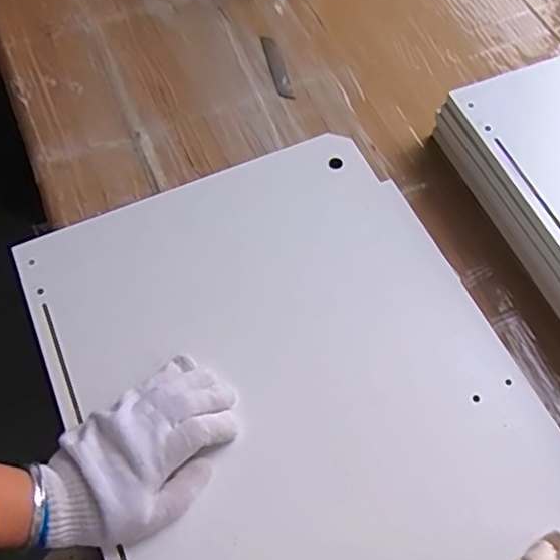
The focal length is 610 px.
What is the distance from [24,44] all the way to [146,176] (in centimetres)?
23.1

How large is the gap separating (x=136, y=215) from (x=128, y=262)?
47 mm

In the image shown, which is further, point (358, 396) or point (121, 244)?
point (121, 244)

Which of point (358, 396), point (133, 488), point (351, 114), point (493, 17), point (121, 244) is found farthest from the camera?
point (493, 17)

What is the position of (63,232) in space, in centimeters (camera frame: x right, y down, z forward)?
(-19.8, -4.4, 59.1)

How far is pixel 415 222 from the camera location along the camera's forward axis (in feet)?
1.908

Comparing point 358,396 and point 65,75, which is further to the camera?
point 65,75

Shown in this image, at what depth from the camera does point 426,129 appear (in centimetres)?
66.5

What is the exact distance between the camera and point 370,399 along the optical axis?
0.502 m

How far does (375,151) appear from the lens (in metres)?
0.639

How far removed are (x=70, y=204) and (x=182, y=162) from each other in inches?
4.58

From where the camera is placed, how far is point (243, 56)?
0.698 m

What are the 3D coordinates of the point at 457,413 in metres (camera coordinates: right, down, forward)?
(0.145, 0.109, 0.486)

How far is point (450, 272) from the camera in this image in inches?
21.56

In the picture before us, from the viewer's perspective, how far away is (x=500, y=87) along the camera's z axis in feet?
1.936

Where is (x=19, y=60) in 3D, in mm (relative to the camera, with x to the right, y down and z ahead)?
(-289, -245, 723)

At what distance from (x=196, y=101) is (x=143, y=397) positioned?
34.7 centimetres

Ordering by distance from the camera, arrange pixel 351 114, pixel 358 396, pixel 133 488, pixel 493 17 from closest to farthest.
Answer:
1. pixel 133 488
2. pixel 358 396
3. pixel 351 114
4. pixel 493 17

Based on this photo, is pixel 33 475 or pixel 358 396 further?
pixel 358 396

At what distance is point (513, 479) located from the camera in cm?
45.6

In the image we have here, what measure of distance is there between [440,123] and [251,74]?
218mm

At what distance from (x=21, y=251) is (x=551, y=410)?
485 mm

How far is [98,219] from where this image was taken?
23.48 inches
